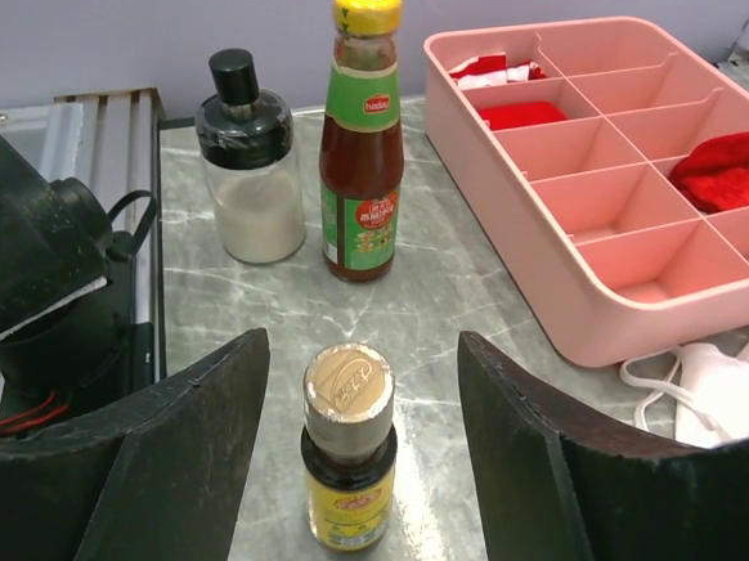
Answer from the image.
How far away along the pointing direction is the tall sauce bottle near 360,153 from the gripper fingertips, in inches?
around 6.1 inches

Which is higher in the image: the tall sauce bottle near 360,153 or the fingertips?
the tall sauce bottle near 360,153

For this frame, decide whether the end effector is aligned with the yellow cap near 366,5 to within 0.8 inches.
no

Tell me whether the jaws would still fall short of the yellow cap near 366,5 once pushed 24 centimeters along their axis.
no

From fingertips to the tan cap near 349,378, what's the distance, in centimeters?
around 1.2 centimeters

